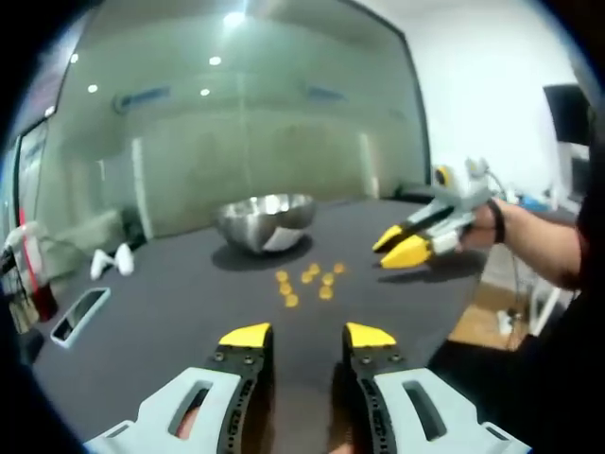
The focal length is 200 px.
the QQ candy near (306, 282) to the point at (344, 168) straight line: 812 mm
camera distance difference the point at (344, 168) vs the point at (223, 213): 588 mm
lens-to-QQ candy near (306, 282) distance: 263 mm
